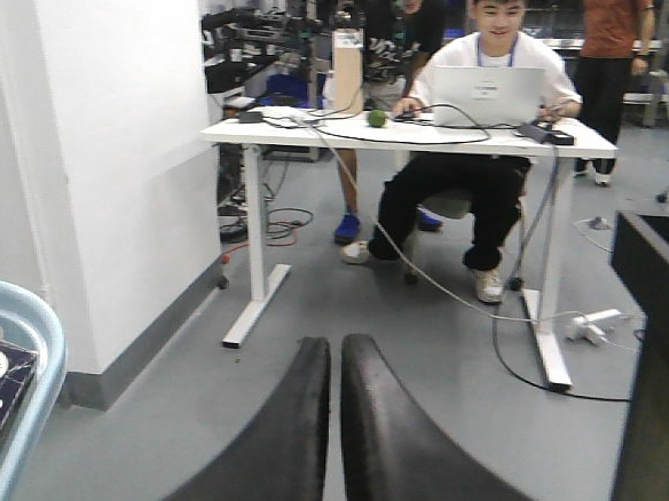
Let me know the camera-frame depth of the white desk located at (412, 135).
5.8 ft.
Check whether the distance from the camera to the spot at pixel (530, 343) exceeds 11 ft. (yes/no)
No.
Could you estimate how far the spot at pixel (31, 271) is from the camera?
4.8 ft.
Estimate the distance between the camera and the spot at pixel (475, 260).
7.8 ft.
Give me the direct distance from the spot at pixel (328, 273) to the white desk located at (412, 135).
3.2 ft.
